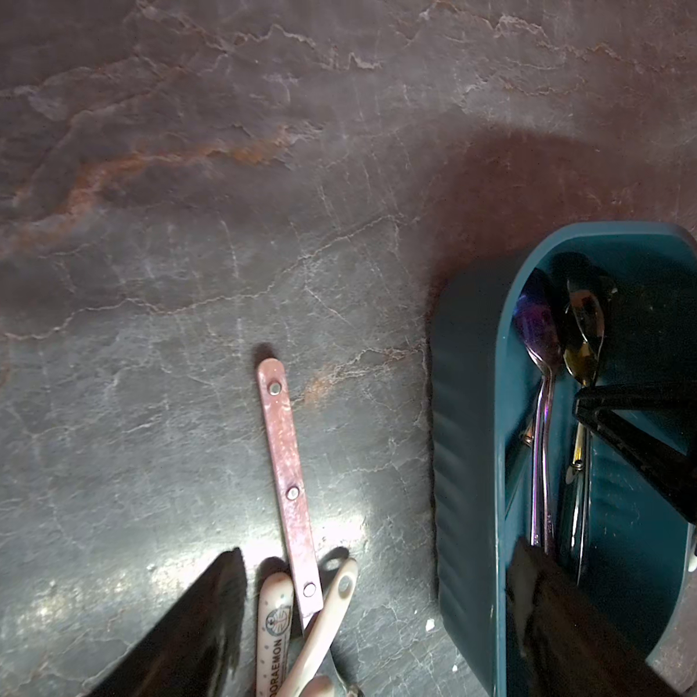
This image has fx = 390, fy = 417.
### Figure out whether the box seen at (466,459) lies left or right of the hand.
Right

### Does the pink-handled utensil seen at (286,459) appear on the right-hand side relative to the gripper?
No

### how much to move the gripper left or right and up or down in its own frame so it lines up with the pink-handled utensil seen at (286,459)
Left 4.1 cm; down 3.2 cm

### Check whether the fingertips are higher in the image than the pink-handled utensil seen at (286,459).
No

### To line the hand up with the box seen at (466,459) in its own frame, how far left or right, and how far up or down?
Right 4.0 cm; down 3.9 cm

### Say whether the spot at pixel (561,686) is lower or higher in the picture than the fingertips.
Lower

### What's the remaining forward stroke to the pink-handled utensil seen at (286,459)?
7.1 cm

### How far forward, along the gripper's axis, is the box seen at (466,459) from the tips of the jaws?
7.9 cm

